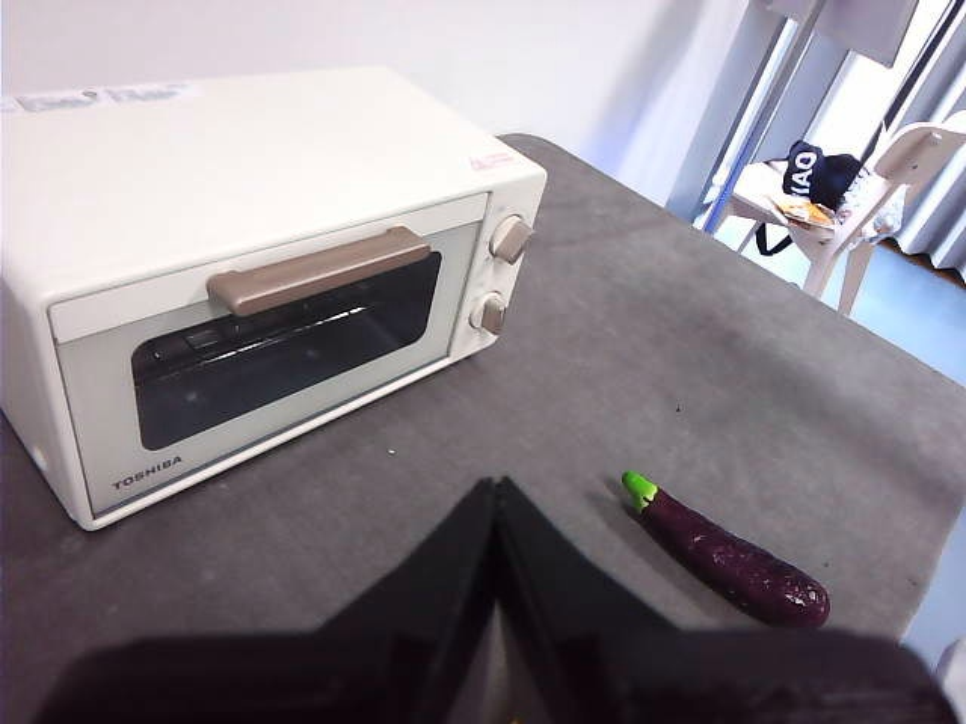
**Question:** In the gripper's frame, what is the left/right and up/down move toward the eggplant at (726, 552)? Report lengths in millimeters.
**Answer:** right by 171; down by 239

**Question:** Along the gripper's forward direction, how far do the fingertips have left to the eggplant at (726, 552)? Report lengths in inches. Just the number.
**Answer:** 12.7

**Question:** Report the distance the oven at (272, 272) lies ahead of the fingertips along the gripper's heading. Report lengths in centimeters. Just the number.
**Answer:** 26.3

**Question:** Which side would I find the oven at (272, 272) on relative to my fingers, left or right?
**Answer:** left

